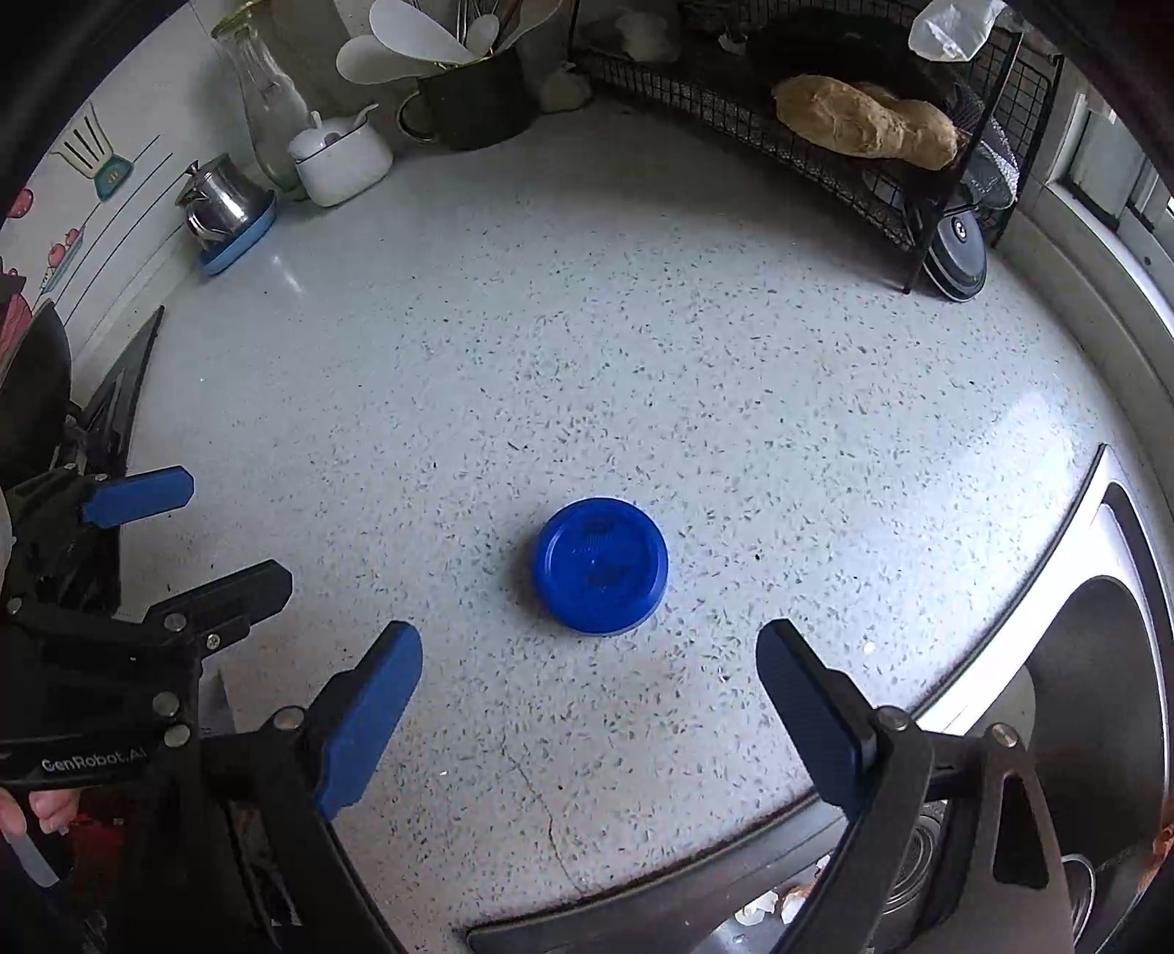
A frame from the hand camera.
gripper opening for the blue lid: 4.2 centimetres.
